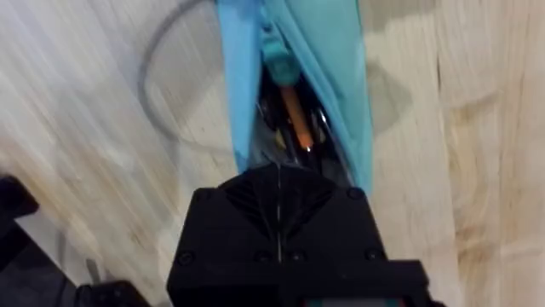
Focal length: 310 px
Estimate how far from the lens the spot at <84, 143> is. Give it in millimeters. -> 291 millimeters
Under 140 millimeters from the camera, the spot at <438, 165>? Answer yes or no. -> no
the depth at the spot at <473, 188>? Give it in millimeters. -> 309 millimeters
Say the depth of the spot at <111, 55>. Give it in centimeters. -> 25.3 centimeters
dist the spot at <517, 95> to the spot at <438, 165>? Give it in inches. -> 3.4 inches
